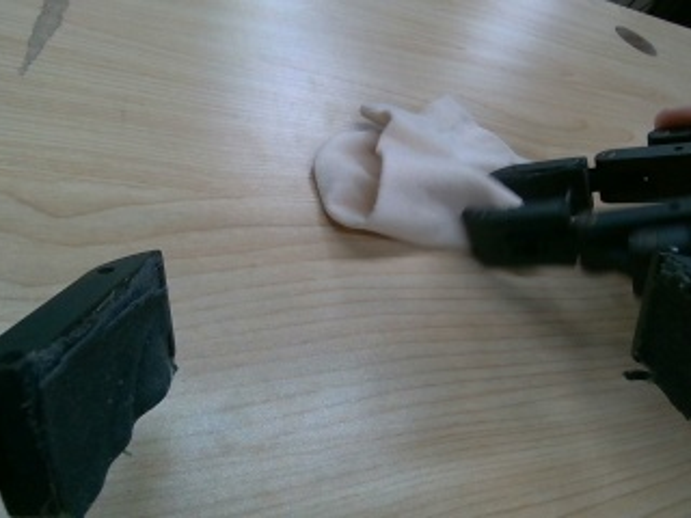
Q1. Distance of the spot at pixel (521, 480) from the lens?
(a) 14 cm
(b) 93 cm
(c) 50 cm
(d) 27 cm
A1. (a)

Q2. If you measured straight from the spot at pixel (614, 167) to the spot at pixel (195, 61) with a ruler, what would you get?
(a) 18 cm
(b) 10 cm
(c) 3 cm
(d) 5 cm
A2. (a)

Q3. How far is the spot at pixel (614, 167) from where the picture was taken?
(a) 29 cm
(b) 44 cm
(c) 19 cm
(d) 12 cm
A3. (c)

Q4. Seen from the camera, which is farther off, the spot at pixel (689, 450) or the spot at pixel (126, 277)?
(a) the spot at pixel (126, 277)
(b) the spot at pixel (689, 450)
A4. (b)

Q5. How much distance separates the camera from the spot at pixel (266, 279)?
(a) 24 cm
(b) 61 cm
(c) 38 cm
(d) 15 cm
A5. (d)

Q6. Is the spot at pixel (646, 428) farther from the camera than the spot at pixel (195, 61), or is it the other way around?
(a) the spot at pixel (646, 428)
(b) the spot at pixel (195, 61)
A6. (b)

